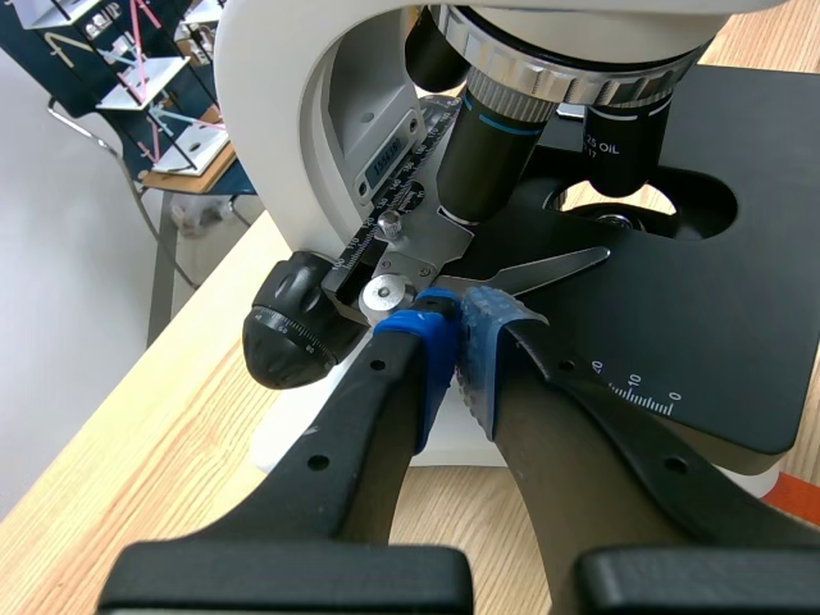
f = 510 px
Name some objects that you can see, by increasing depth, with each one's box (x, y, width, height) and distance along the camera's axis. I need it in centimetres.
- white microscope: [215, 0, 604, 478], 17.9 cm
- blue chair: [0, 0, 255, 288], 96.6 cm

